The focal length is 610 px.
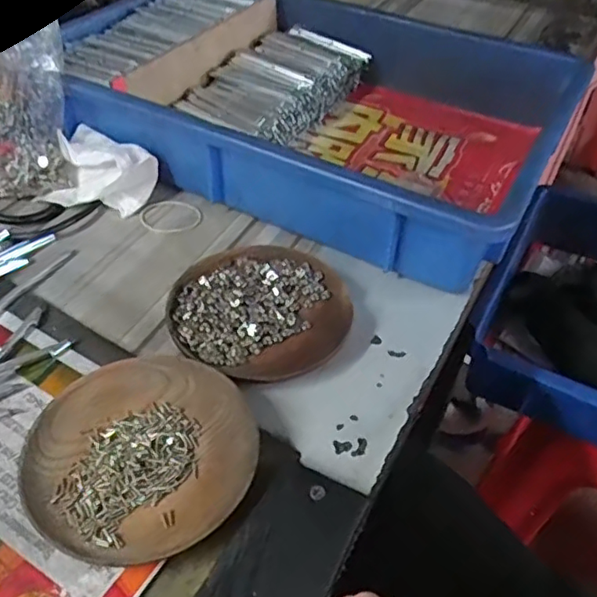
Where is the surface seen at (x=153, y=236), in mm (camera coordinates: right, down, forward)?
(-110, -47, 458)

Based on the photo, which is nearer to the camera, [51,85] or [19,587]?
[19,587]

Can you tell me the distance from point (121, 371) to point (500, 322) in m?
0.410

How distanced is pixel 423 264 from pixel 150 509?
240 millimetres

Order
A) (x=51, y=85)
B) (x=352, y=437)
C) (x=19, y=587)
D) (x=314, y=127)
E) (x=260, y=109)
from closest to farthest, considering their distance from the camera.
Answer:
(x=19, y=587) < (x=352, y=437) < (x=51, y=85) < (x=260, y=109) < (x=314, y=127)

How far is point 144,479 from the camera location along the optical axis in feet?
0.999

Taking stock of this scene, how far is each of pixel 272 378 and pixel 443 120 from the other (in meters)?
0.369

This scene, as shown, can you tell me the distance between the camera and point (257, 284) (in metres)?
0.405

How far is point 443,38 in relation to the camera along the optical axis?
589 mm

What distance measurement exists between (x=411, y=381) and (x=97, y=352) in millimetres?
195

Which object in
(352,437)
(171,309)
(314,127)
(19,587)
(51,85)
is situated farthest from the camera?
(314,127)

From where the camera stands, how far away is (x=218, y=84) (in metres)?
0.558

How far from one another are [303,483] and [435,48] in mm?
467

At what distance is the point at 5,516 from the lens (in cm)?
29.9

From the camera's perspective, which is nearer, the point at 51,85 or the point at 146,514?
the point at 146,514

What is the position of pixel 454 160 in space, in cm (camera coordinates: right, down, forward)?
(14.0, -12.5, 54.6)

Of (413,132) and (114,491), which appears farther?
(413,132)

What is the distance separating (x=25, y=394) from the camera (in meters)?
0.348

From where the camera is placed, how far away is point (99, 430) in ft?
1.066

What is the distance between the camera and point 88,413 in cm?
33.0

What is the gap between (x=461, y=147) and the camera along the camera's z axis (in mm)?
562

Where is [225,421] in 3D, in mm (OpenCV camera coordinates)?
(-40, 67, 329)

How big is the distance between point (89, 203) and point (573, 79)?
16.51 inches
